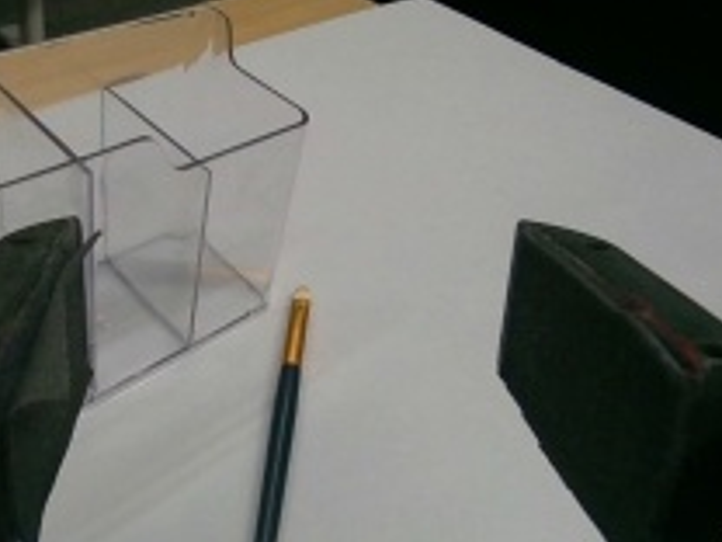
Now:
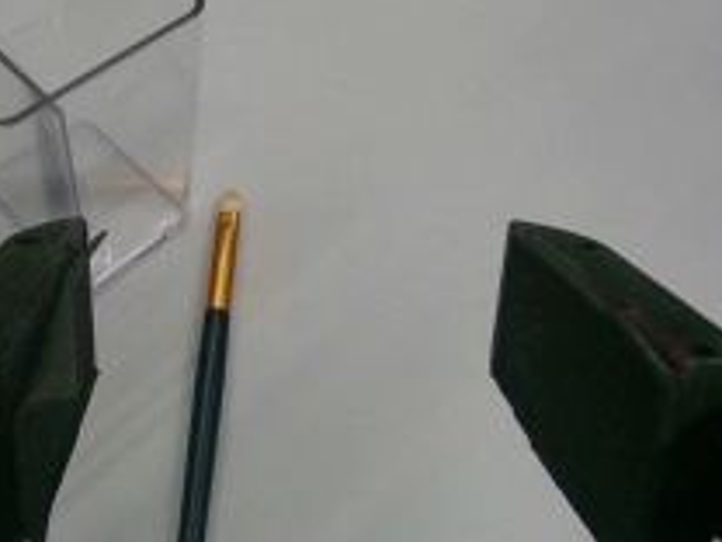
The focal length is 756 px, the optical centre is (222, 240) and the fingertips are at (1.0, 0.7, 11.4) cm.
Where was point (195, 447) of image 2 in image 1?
[271, 463]
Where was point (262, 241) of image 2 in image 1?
[325, 326]
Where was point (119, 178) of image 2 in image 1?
[216, 270]
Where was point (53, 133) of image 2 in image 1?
[200, 188]
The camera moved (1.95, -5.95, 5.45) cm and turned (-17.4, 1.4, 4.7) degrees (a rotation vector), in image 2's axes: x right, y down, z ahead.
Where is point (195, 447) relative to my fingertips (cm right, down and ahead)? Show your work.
Same point in image 1: (271, 463)
Lens distortion: small
With the camera's turn undone = (271, 463) rotated by (17.4, -1.4, -4.7) degrees = (259, 224)
Shift in y = 224 - 447 = -223 px
Pixels from centre = 224 - 240 = -16 px
Depth = (focal length · move down - pixels from centre · move ahead) / shift = (756 · (-5.95) - (-16) · 5.45) / (-223) = (-4498.2 - (-87.2)) / (-223) = -4411 / (-223) = 19.8 cm
Right of the camera = (x - centre x) · depth / focal length = (195 - 222) · 19.8 / 756 = -0.7 cm
Down from the camera = (y - centre y) · depth / focal length = (447 - 240) · 19.8 / 756 = 5.4 cm
Offset = (right, down, depth) - fingertips = (-0.7, 5.4, 19.8) - (1.0, 0.7, 11.4) = (-1.7, 4.7, 8.4) cm
Would closing now pinch that exact spot? no
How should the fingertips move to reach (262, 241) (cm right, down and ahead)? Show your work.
Same point in image 1: (325, 326)
Lens distortion: small
With the camera's turn undone = (325, 326) rotated by (17.4, -1.4, -4.7) degrees = (305, 86)
Shift in y = 86 - 241 = -155 px
Pixels from centre = 86 - 240 = -154 px
Depth = (focal length · move down - pixels from centre · move ahead) / shift = (756 · (-5.95) - (-154) · 5.45) / (-155) = (-4498.2 - (-839.3)) / (-155) = -3658.9 / (-155) = 23.6 cm
Right of the camera = (x - centre x) · depth / focal length = (262 - 222) · 23.6 / 756 = 1.2 cm
Down from the camera = (y - centre y) · depth / focal length = (241 - 240) · 23.6 / 756 = 0.0 cm
Offset = (right, down, depth) - fingertips = (1.2, 0.0, 23.6) - (1.0, 0.7, 11.4) = (0.2, -0.7, 12.2) cm
Would closing now pinch that exact spot? no
